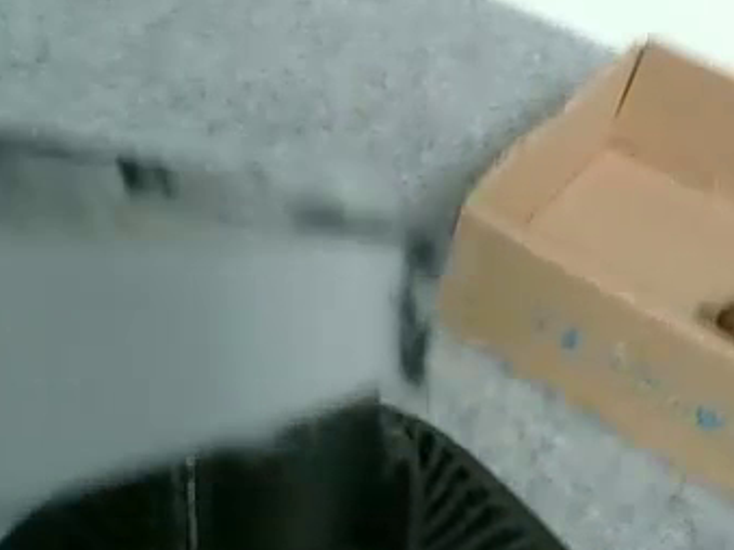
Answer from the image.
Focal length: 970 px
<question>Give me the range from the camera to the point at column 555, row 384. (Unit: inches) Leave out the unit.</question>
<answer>12.2</answer>
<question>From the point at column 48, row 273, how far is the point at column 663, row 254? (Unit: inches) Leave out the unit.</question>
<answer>12.9</answer>
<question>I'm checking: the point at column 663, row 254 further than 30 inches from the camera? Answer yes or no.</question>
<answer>no</answer>
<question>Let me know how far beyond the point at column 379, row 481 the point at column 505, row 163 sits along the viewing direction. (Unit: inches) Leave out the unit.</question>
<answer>7.6</answer>
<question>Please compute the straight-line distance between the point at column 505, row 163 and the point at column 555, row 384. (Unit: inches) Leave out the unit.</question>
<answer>2.8</answer>
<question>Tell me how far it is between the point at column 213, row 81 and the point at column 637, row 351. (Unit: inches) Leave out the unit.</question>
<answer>8.5</answer>
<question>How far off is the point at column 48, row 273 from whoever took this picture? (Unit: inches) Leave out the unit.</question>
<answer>2.9</answer>
